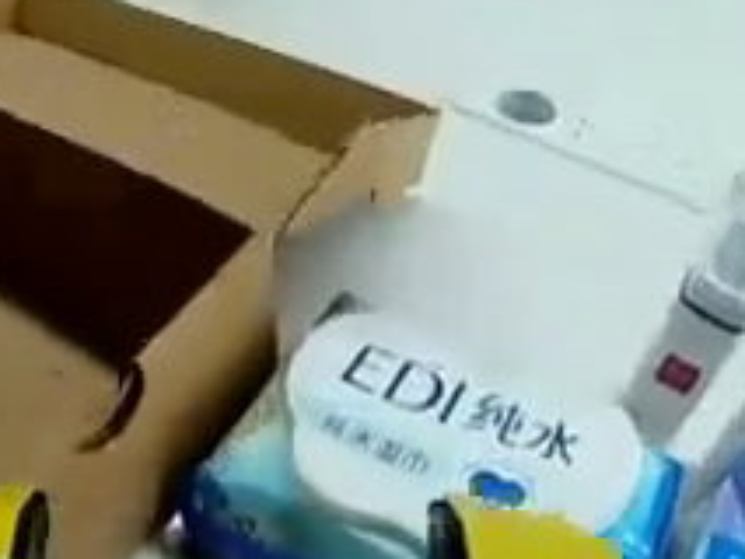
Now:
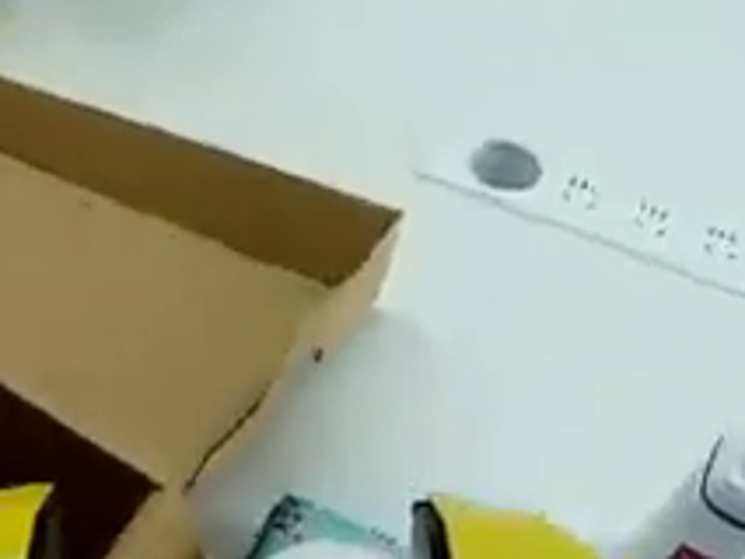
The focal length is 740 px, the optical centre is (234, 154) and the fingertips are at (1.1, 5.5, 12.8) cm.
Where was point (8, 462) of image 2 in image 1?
[117, 241]
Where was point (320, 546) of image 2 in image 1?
[370, 317]
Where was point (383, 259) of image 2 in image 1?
[423, 144]
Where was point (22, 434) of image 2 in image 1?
[134, 205]
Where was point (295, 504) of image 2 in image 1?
[350, 299]
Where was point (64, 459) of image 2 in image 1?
[170, 219]
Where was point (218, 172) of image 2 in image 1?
[277, 71]
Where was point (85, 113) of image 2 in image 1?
[170, 23]
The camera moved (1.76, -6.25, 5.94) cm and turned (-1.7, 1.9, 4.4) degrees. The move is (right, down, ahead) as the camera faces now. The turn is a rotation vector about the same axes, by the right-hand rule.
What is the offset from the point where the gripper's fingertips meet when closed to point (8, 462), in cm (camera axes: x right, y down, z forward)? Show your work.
Match in image 1: (117, 241)
Lens distortion: too large to triangulate
Depth: about 22.5 cm
Right of the camera: about -7.6 cm
Down from the camera: about 10.4 cm
From the fingertips = (right, down, depth) - fingertips = (-7.6, 10.4, 22.5) - (1.1, 5.5, 12.8) = (-8.7, 4.9, 9.7) cm
Would closing now pinch that exact spot? no
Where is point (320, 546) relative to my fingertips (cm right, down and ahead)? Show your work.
Match in image 1: (370, 317)
Lens distortion: too large to triangulate
Depth: about 17.6 cm
Right of the camera: about 2.3 cm
Down from the camera: about 10.4 cm
From the fingertips = (right, down, depth) - fingertips = (2.3, 10.4, 17.6) - (1.1, 5.5, 12.8) = (1.2, 4.9, 4.8) cm
Would closing now pinch that exact spot? no
